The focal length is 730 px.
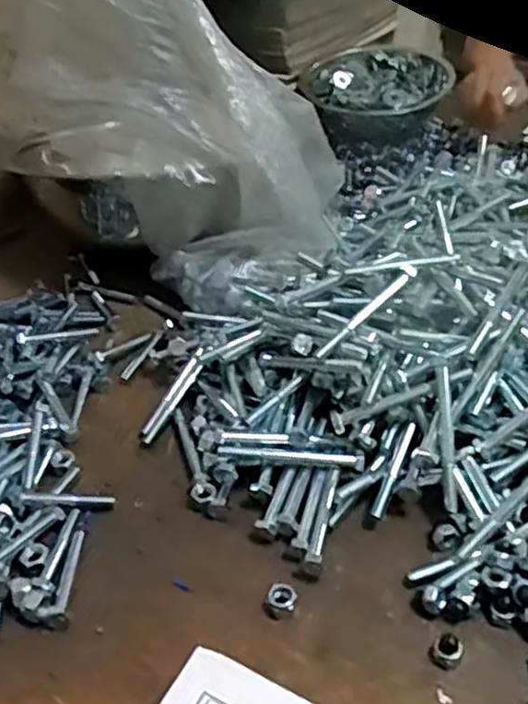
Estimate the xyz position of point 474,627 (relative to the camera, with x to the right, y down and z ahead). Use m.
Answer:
(0.127, 0.167, 0.446)

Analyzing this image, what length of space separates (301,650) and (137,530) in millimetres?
149

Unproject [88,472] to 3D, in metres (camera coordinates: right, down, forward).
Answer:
(-0.137, 0.094, 0.569)

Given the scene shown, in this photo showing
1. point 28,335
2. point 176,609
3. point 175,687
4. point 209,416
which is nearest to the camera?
point 175,687

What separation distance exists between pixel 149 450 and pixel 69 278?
0.29 meters

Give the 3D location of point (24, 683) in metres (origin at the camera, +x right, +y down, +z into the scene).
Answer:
(-0.140, 0.193, 0.426)

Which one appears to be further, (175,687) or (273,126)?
(273,126)

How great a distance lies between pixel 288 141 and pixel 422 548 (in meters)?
0.40

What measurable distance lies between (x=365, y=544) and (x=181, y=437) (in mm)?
174

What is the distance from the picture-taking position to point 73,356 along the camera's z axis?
2.183 feet

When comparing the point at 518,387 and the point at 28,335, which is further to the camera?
the point at 28,335

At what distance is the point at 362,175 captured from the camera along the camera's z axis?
1.00 m

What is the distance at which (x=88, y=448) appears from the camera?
23.22 inches

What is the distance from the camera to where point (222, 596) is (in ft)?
1.54

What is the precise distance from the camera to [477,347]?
1.719ft

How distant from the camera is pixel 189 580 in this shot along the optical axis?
48.3 centimetres

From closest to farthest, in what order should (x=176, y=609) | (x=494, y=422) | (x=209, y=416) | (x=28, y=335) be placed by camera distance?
1. (x=176, y=609)
2. (x=494, y=422)
3. (x=209, y=416)
4. (x=28, y=335)

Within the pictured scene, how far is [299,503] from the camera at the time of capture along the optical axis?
1.689 feet

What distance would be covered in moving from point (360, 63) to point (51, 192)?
0.56 meters

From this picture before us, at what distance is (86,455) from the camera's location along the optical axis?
58.3 centimetres

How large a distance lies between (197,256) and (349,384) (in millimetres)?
250

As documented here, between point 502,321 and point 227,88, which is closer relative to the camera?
point 502,321

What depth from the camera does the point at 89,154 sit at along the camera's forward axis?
2.813 feet
